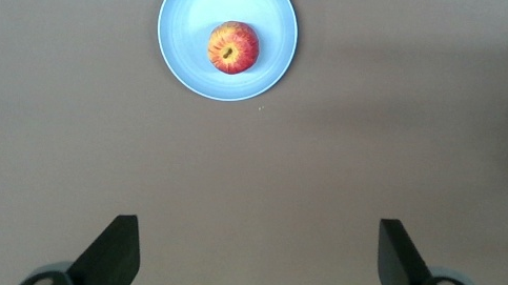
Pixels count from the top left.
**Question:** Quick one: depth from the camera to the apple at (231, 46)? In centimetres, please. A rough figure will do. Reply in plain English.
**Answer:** The depth of the apple at (231, 46) is 55 centimeters.

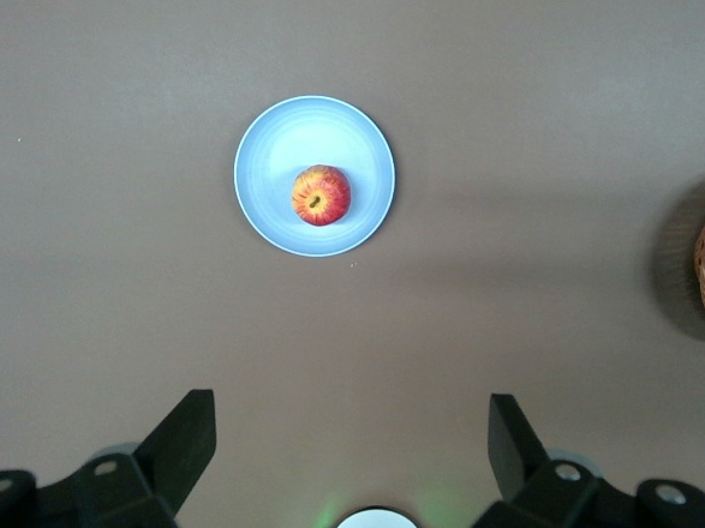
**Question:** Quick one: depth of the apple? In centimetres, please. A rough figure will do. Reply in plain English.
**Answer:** The depth of the apple is 54 centimeters.

